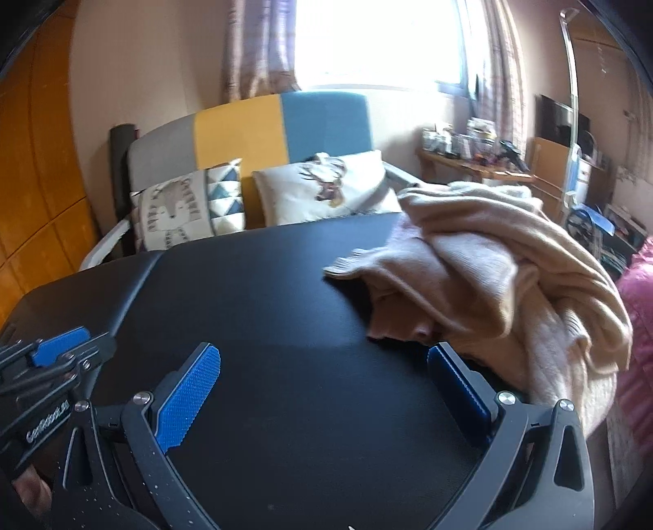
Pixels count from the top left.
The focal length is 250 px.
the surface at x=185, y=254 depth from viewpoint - 45.7 centimeters
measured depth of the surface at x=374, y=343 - 26.6 centimeters
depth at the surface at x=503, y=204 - 22.8 centimeters
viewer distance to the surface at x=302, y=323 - 29.8 centimeters
